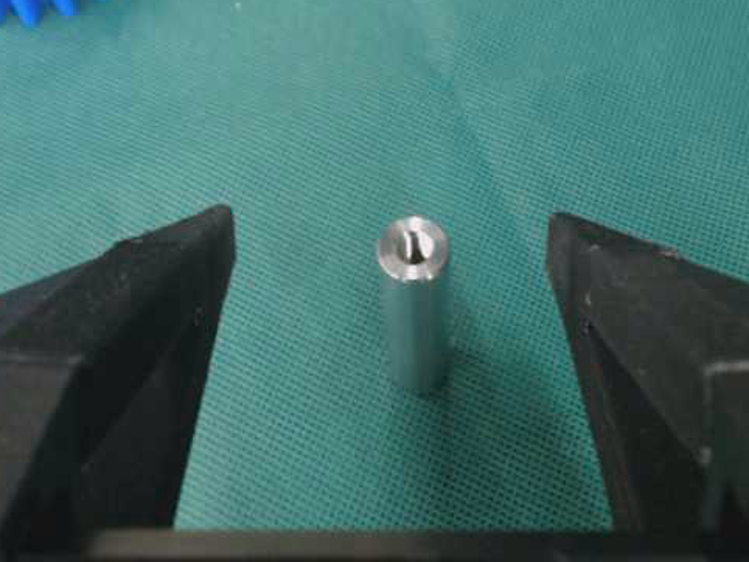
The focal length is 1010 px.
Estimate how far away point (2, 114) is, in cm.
23.7
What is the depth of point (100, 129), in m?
0.233
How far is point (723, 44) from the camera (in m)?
0.243
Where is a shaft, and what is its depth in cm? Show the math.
Location: (415, 306)
Opposite edges: (383, 308), (446, 302)
Apparent size = √((446 - 383)² + (308 - 302)²) = 63 px
Real size ≈ 1.1 cm
Distance from the camera = focal length · real size / apparent size = 1010 · 1.1 / 63 = 17.6 cm
